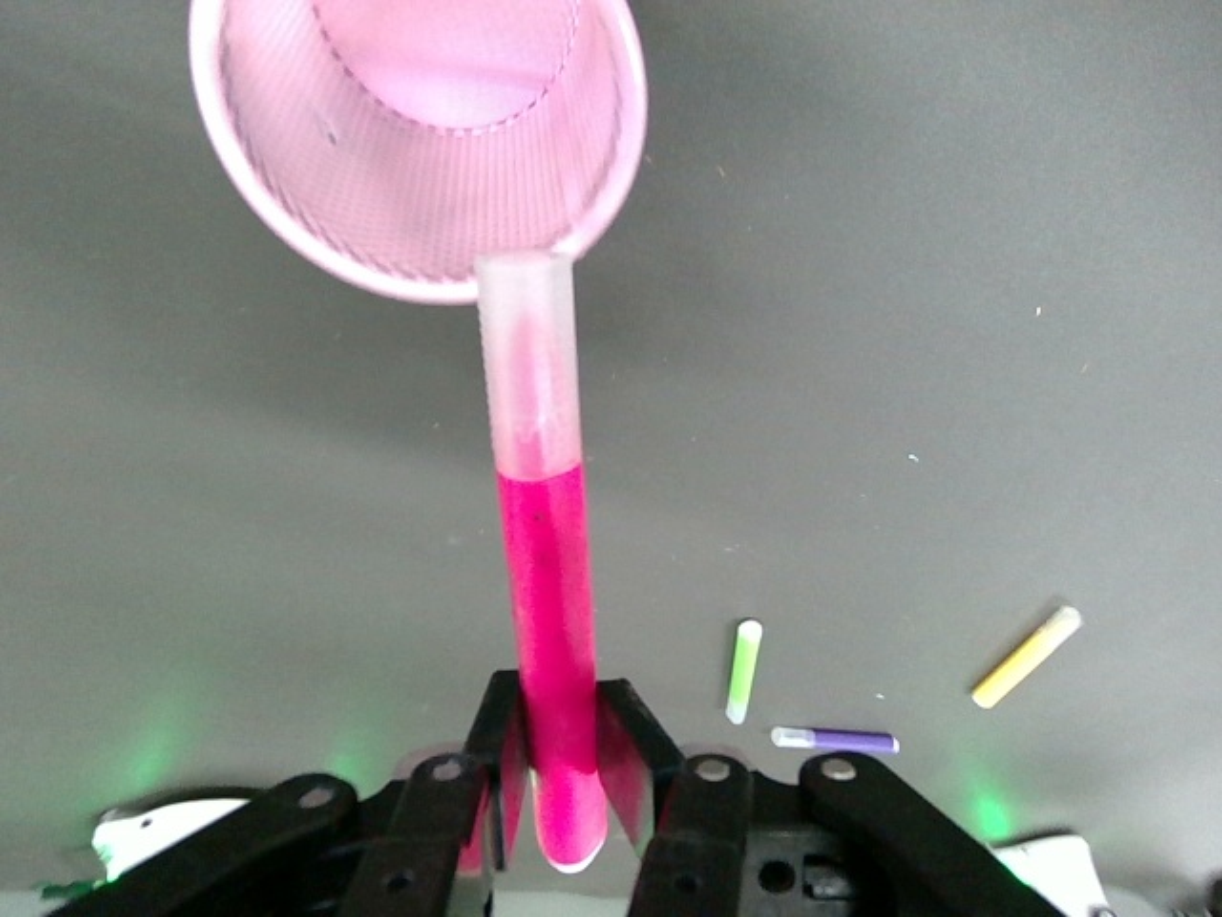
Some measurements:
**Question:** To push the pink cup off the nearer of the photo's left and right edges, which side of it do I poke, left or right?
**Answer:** right

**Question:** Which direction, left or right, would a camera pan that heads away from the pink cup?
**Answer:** right

